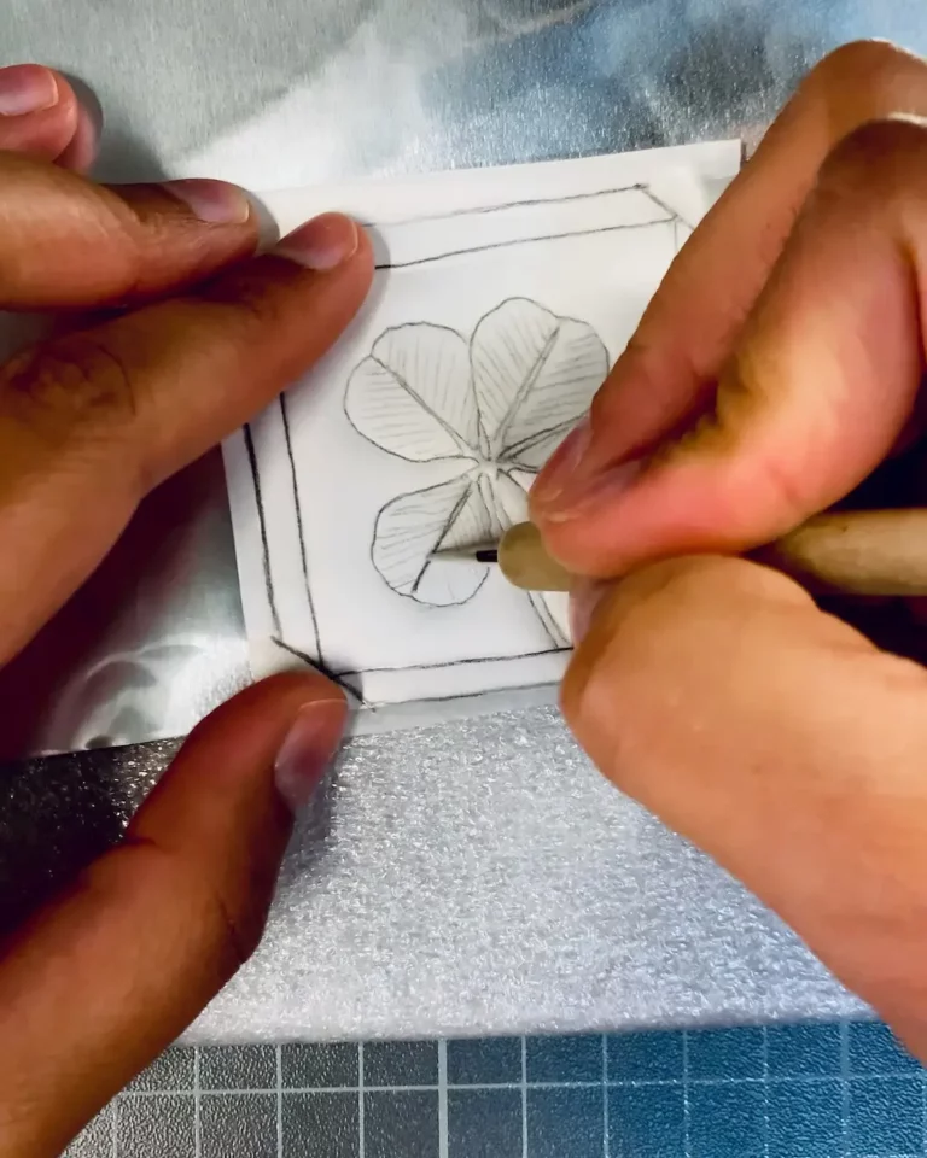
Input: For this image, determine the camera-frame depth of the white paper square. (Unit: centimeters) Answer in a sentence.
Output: I'd estimate 18.5 centimeters.
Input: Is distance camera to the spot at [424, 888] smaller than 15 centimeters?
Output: no
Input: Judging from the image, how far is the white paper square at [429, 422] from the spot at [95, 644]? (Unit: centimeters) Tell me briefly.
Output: Around 4.9 centimeters, point to point.
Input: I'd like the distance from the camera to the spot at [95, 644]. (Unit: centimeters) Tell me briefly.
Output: Approximately 18.9 centimeters.
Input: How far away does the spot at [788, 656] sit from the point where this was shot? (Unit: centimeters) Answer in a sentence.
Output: The depth is 13.4 centimeters.
